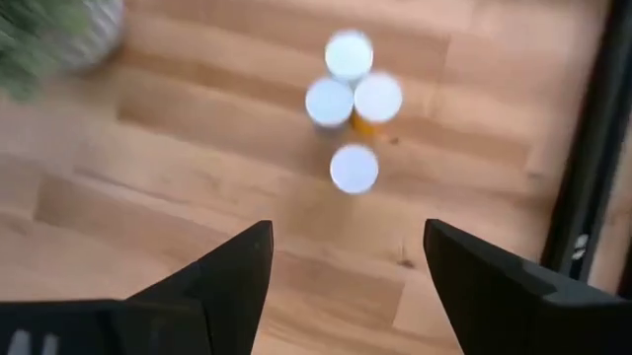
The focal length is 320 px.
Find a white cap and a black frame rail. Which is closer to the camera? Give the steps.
White cap: pixel (354, 169), depth ≈ 17.5 cm
Black frame rail: pixel (602, 123), depth ≈ 21.7 cm
Comparison: 17.5 < 21.7
Closer to the camera: white cap
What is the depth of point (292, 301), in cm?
23.8
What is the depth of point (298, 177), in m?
0.239
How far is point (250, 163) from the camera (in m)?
0.241
